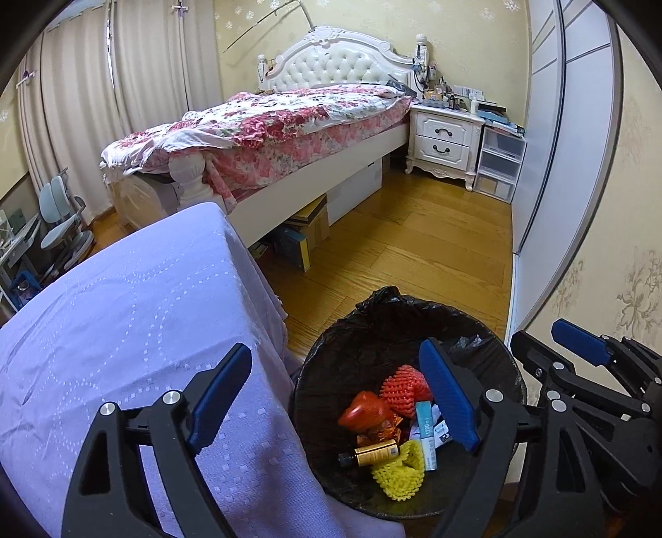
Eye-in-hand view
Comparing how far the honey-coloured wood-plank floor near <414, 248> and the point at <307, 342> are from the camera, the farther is the honey-coloured wood-plank floor near <414, 248>.
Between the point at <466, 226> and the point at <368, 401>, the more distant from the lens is the point at <466, 226>.
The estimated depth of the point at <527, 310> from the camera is 68 centimetres.
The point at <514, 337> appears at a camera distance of 13 centimetres.
